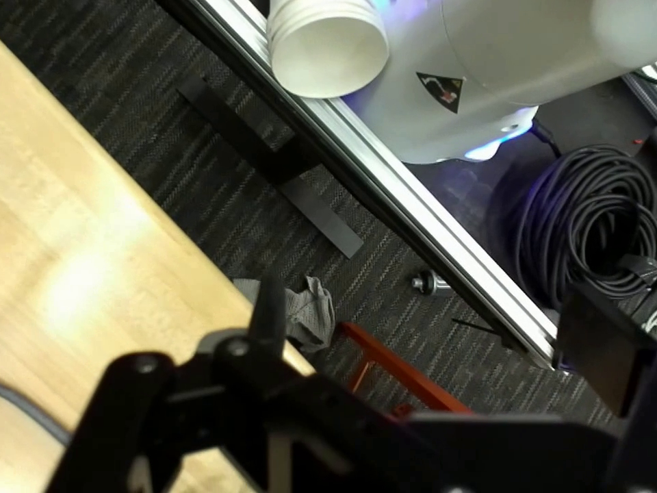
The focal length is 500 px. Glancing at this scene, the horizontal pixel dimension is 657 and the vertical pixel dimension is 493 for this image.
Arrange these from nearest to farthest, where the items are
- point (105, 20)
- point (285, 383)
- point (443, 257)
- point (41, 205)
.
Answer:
1. point (285, 383)
2. point (41, 205)
3. point (443, 257)
4. point (105, 20)

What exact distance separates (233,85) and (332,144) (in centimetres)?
83.8

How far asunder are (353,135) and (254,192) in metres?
0.797

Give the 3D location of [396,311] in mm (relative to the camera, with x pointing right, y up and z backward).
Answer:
(169, -161, -1244)

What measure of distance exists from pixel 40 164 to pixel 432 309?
1.116 meters

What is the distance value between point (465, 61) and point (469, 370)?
1138mm

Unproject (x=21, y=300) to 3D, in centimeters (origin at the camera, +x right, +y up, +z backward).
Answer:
(-15.4, -2.7, -25.4)

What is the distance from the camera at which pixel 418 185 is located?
1.332 ft

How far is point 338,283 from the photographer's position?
1.206 m

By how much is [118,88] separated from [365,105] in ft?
2.977

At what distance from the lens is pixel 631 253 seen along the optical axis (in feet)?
1.492

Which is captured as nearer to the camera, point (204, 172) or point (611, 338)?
point (611, 338)

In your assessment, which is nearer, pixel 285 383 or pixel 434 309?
pixel 285 383

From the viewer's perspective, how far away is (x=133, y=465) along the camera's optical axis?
79mm

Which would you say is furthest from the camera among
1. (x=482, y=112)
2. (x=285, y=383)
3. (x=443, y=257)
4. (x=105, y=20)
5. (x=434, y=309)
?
(x=434, y=309)

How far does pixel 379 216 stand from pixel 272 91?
0.468ft

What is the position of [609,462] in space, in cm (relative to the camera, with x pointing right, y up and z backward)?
(4.2, -3.2, -7.4)

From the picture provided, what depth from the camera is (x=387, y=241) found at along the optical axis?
4.070 feet

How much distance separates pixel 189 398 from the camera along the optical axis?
4.23 inches

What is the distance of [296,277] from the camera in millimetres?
1180

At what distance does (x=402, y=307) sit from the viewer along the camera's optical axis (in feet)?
4.095

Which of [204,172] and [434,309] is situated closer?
[204,172]

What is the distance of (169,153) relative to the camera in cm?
112.5
